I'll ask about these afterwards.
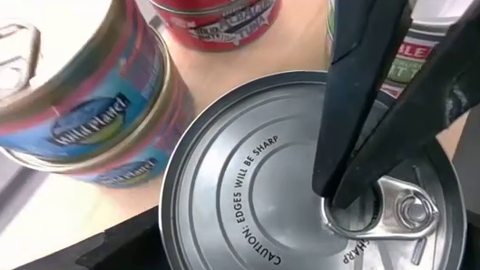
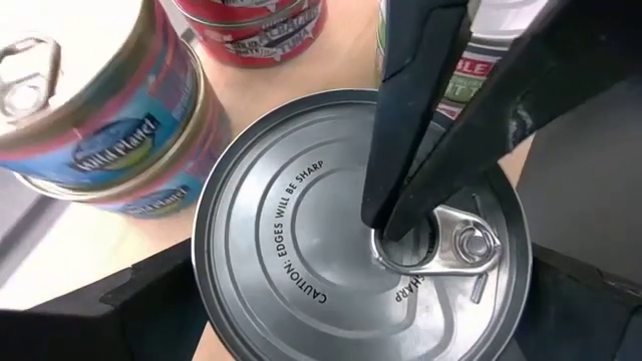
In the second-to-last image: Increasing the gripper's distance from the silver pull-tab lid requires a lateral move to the right.
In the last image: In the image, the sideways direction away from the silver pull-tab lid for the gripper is right.
